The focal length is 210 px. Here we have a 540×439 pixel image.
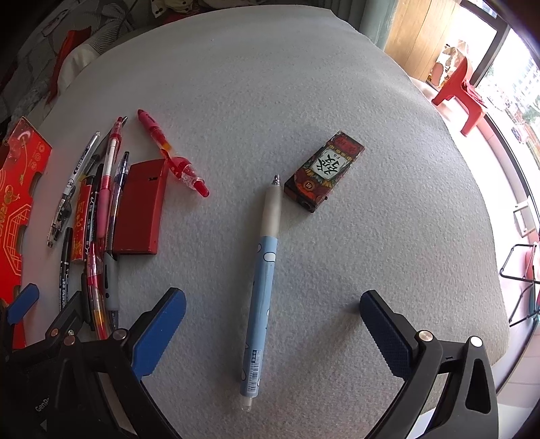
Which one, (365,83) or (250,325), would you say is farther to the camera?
(365,83)

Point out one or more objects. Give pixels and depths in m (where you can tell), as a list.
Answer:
- dark patterned lighter box [325,171]: 0.120 m
- light blue pen [262,287]: 0.099 m
- red plastic chair [461,91]

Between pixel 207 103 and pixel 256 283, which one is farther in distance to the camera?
pixel 207 103

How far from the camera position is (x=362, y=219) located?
0.394 ft

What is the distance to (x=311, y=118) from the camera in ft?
0.479

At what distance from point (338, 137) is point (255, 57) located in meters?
0.160

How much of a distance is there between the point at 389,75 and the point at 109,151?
32.5 centimetres

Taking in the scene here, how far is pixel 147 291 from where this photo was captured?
0.106 meters

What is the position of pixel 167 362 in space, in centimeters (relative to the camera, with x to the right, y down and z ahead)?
(-6.2, 7.8, 9.3)

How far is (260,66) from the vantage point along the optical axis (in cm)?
17.3

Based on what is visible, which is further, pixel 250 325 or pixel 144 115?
pixel 144 115

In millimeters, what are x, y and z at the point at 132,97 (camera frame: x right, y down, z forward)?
(-168, -160, 168)

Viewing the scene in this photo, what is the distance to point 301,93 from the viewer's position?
0.513ft

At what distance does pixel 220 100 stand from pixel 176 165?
0.083 metres

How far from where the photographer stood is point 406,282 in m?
0.108

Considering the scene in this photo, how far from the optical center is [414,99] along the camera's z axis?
0.168 metres

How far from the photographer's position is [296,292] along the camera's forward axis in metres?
0.108

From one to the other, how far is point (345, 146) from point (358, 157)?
16 mm
